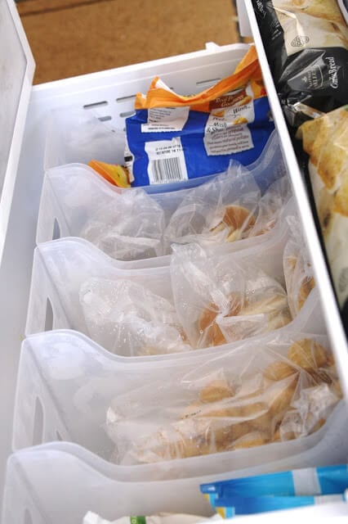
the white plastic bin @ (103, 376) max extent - 37 cm
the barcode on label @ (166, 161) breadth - 5 cm
